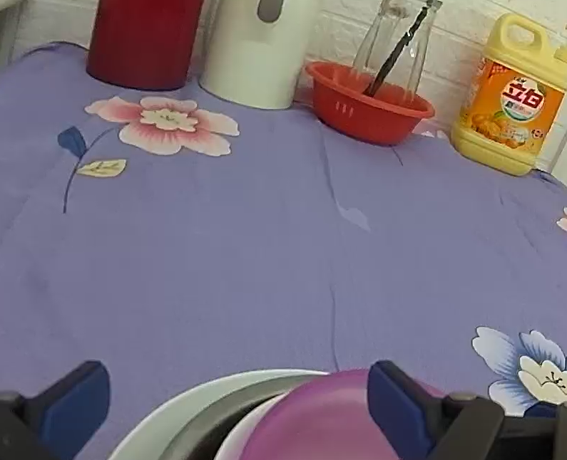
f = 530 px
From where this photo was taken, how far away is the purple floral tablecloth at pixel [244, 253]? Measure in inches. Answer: 14.9 in
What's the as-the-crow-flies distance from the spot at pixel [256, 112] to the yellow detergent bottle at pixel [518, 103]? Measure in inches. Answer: 15.6 in
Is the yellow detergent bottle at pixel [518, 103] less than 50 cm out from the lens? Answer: No
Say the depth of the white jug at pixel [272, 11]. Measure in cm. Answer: 58.3 cm
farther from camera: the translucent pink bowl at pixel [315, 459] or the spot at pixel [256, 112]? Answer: The spot at pixel [256, 112]
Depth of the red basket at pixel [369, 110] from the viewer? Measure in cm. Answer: 65.1 cm
